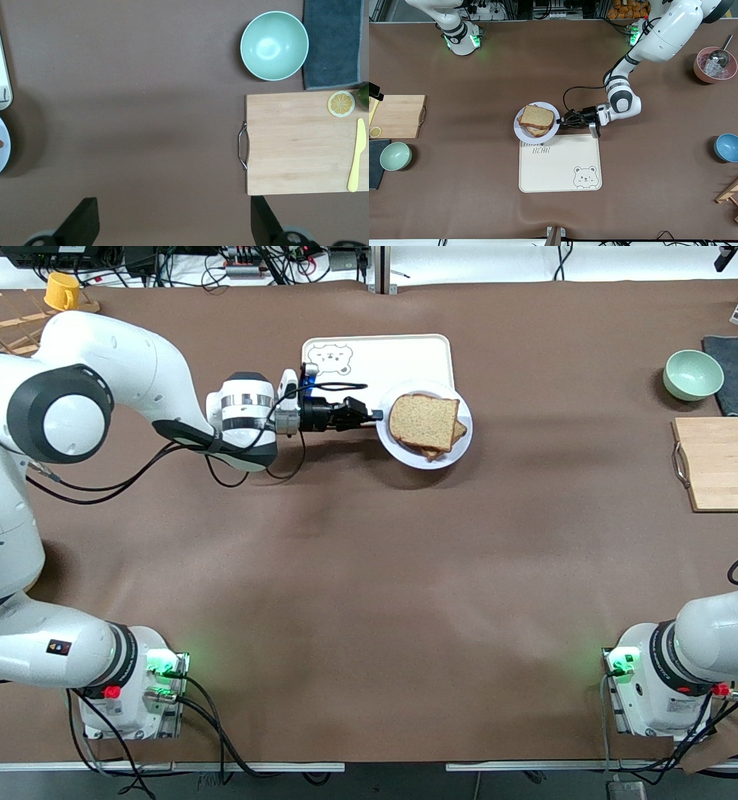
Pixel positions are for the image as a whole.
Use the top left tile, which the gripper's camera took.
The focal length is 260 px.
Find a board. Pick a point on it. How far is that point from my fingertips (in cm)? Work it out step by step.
Where the fingertips would meet: pixel (175, 200), depth ≈ 16.4 cm
Board: pixel (319, 142), depth ≈ 57.8 cm
Ahead = object depth − fingertip depth = 57.8 − 16.4 = 41.4 cm
Right of the fingertips ≈ 29.6 cm
Down from the fingertips ≈ 2.3 cm
Distance = √(ahead² + right² + down²) = √(41.4² + 29.6² + 2.3²) = 50.9 cm
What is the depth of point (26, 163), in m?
0.610
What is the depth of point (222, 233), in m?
0.631
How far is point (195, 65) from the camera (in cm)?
56.4
